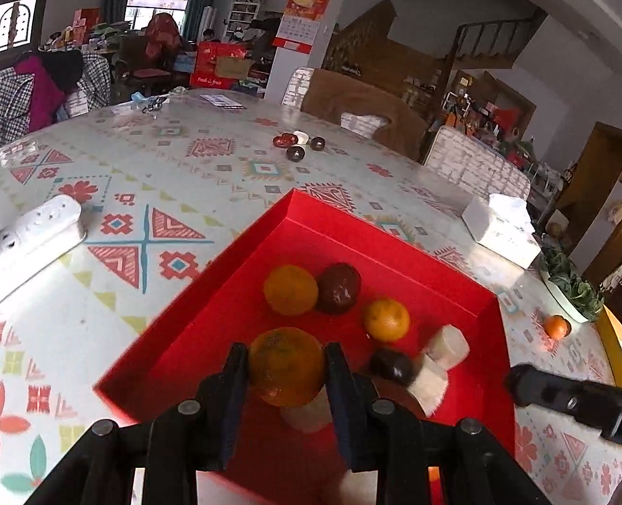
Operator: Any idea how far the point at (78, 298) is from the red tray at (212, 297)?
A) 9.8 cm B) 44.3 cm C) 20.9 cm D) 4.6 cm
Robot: A
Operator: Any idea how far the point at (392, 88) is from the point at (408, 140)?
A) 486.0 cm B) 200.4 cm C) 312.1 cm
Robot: C
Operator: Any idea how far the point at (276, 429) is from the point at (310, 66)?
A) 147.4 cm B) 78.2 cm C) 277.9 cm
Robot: C
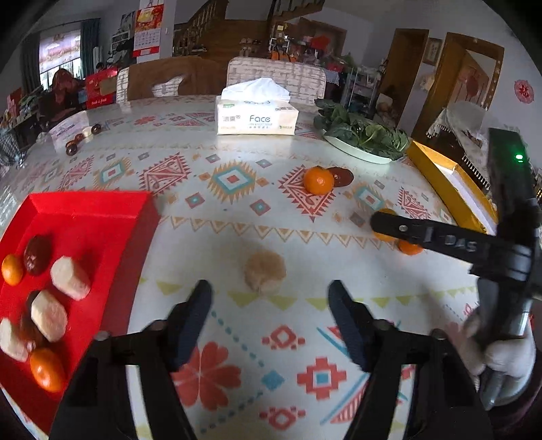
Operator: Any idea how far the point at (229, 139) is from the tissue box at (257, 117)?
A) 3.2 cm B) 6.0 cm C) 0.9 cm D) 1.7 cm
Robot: B
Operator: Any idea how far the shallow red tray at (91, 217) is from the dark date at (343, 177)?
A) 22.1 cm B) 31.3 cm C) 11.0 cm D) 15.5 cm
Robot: B
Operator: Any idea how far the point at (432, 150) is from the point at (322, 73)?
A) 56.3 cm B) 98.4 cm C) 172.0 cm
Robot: A
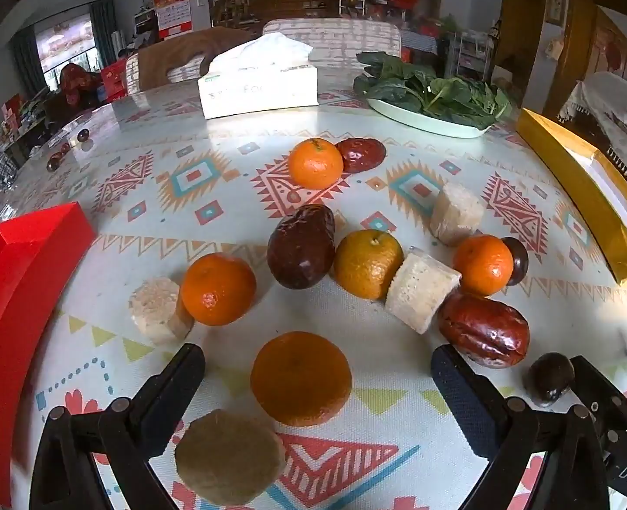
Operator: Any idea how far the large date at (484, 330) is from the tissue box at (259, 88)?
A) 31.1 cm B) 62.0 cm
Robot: A
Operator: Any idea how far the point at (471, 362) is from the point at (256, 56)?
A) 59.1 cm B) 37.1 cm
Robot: B
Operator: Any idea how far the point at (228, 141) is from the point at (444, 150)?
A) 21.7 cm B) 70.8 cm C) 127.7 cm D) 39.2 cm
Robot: A
